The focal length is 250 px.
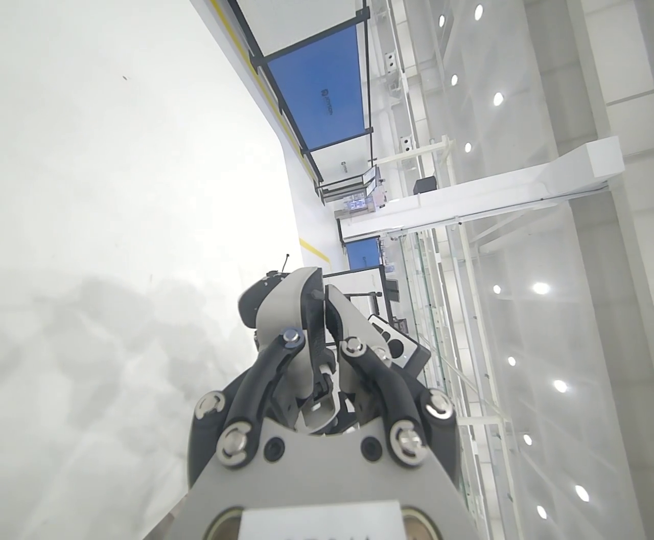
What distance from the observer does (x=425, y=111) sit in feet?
15.748

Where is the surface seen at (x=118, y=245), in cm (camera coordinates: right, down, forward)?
(-15.5, -3.0, 17.2)

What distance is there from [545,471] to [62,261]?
237.30 inches

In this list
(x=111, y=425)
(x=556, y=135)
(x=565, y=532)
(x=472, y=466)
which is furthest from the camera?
(x=472, y=466)

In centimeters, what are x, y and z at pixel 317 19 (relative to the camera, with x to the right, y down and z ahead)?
(-5.0, -188.4, 159.6)

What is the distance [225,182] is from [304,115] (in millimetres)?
2638

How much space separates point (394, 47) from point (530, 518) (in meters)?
9.476

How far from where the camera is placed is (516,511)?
4078mm

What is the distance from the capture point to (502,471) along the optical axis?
172.19 inches

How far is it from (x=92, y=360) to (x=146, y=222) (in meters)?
0.115

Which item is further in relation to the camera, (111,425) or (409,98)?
(409,98)

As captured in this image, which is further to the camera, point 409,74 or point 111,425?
point 409,74

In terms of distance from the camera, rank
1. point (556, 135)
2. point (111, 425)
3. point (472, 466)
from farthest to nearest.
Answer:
point (472, 466), point (556, 135), point (111, 425)

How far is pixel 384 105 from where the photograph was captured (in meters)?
4.811

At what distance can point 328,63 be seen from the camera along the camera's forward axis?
192.3 centimetres

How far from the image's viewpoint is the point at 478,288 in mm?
4846

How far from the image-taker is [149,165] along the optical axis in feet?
0.686

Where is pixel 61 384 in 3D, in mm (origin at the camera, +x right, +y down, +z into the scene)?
(-150, 56, 127)

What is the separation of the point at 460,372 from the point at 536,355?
150.5cm

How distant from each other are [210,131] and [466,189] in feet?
14.007

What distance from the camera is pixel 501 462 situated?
14.420 feet

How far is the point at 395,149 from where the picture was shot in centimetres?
483.5

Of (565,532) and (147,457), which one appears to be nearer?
(147,457)
